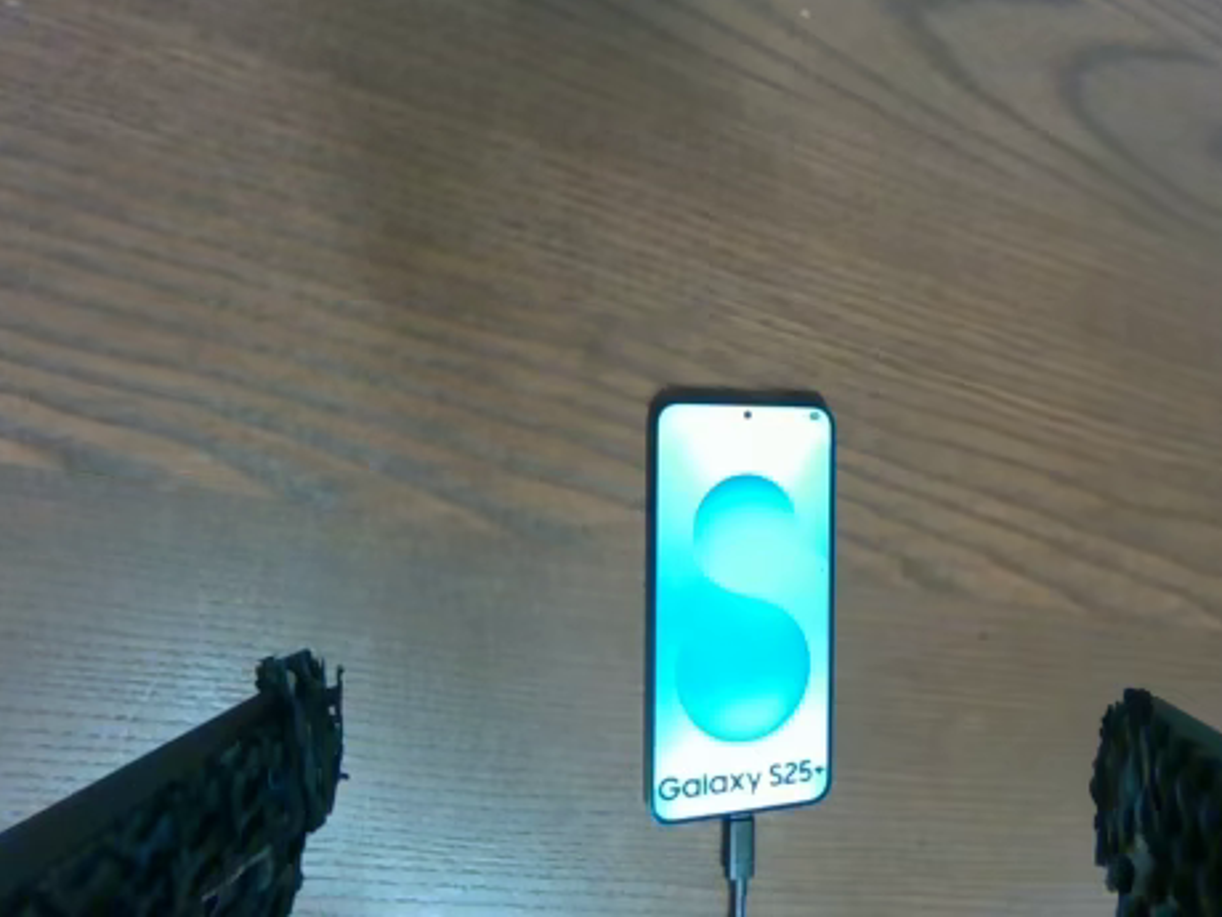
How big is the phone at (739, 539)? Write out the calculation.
Physical size ≈ 16.1 cm
Endpoints: (739, 392), (739, 812)
Apparent size = 812 − 392 = 420 px
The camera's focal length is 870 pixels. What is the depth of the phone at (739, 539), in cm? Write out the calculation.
Distance = focal length × physical size ÷ apparent size = 870 × 16.1 ÷ 420 = 33.4 cm
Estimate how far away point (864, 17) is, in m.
0.366
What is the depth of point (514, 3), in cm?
31.2
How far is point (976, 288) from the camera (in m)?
0.384
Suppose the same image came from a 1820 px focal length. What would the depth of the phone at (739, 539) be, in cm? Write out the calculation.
Distance = focal length × physical size ÷ apparent size = 1820 × 16.1 ÷ 420 = 69.8 cm
